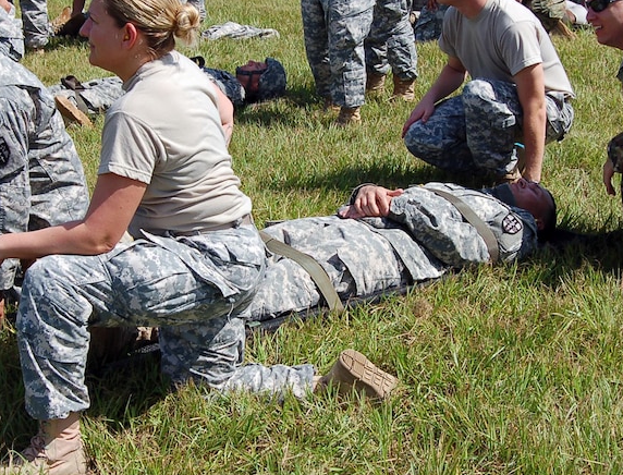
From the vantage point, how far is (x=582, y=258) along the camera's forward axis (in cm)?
451

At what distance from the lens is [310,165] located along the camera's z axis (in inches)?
236

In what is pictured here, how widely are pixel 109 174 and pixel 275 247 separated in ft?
4.61

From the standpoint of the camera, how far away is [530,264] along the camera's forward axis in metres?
4.47

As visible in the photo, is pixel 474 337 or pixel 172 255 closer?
pixel 172 255

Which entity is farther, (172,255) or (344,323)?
(344,323)

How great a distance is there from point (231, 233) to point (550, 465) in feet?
4.11

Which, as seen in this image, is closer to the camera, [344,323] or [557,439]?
[557,439]

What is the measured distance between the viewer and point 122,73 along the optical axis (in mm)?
2975

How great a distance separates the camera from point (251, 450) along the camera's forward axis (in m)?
3.07

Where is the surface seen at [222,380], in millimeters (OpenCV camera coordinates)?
(-314, 506, 3279)

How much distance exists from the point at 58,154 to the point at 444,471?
2160mm

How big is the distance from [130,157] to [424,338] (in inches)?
61.8

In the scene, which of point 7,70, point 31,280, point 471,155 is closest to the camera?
point 31,280

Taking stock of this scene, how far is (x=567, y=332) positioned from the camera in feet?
12.5

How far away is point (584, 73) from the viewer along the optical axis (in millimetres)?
8506

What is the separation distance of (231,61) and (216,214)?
621 centimetres

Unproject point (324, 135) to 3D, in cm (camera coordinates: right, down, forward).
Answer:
(9, -74, 671)

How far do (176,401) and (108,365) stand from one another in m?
0.41

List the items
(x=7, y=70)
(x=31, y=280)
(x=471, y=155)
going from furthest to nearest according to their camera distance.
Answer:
(x=471, y=155) > (x=7, y=70) > (x=31, y=280)

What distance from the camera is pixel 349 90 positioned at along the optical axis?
689 cm

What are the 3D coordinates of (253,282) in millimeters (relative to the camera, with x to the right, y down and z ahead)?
(-192, 149, 3055)

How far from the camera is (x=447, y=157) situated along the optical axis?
5727 millimetres
